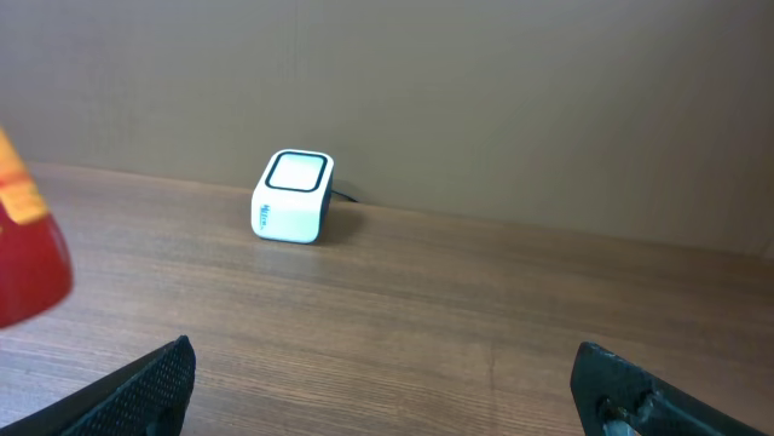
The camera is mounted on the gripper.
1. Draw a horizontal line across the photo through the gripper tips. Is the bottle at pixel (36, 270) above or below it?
The bottle at pixel (36, 270) appears above the gripper tips in the photo.
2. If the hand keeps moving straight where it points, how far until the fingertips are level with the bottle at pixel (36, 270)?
Close to 102mm.
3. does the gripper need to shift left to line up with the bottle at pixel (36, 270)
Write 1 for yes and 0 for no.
1
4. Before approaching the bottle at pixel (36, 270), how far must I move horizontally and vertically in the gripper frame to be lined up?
Shift 184mm to the left and 40mm down.
